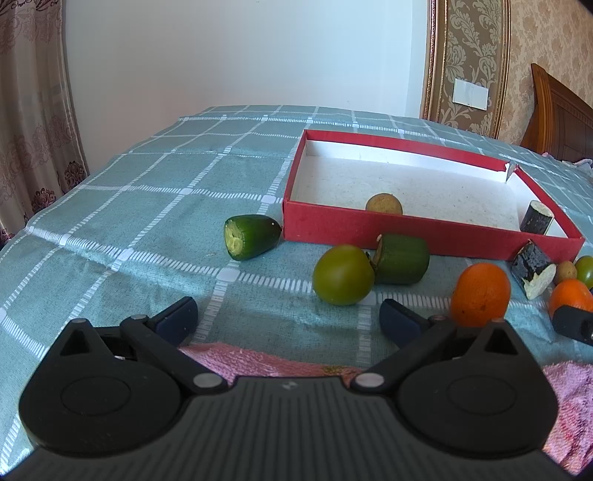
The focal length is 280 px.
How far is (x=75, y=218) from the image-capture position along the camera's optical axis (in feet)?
0.759

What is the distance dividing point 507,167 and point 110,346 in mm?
471

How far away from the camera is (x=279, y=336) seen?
0.142m

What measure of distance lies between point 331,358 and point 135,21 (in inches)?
39.98

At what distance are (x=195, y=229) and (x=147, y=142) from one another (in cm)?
31.7

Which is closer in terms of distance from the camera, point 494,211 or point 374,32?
point 494,211

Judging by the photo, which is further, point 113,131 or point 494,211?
point 113,131

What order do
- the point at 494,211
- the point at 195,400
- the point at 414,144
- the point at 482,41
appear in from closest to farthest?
1. the point at 195,400
2. the point at 494,211
3. the point at 414,144
4. the point at 482,41

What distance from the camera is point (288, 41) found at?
699 millimetres

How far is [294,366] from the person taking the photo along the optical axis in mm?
116

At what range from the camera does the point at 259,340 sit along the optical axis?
0.455 ft

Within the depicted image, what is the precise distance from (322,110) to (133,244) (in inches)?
21.63

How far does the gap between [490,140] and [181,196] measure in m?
0.710

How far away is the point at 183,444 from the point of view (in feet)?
0.124

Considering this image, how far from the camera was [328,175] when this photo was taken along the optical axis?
294 mm

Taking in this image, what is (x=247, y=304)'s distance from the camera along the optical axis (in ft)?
0.522

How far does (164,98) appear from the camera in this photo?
2.478ft

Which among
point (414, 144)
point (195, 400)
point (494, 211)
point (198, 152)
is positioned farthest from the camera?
point (198, 152)

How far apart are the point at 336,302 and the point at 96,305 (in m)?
0.153

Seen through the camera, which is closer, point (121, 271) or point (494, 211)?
point (121, 271)

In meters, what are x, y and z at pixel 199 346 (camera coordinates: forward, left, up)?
(0.119, 0.042, -0.053)

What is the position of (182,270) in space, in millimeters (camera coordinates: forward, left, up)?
(178, 73, -24)

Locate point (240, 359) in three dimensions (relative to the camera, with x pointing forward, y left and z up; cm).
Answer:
(11.3, 2.2, -5.6)
